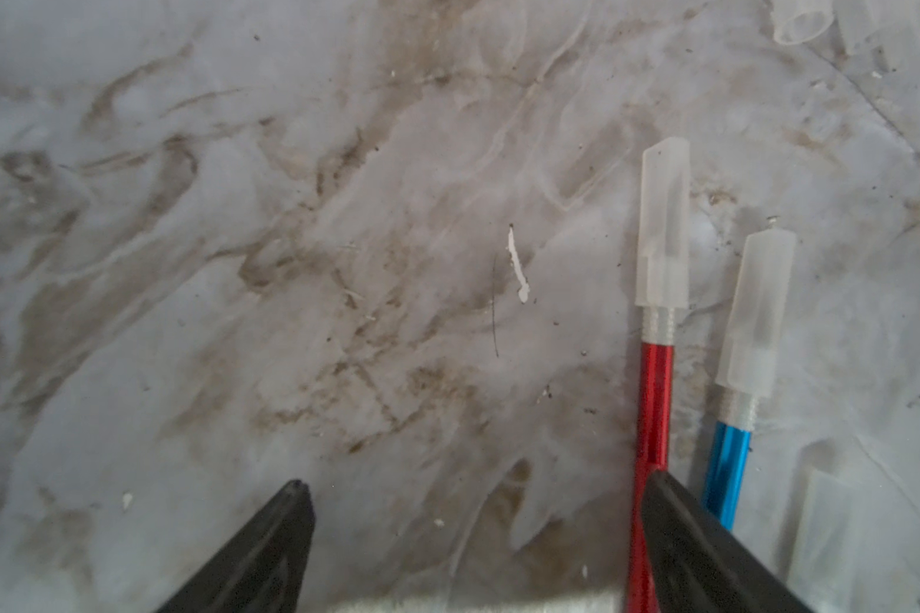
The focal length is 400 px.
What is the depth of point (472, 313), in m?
0.10
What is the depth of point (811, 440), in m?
0.11
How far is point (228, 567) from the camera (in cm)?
6.8
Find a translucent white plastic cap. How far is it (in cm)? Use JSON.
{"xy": [666, 177], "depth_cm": 10.9}
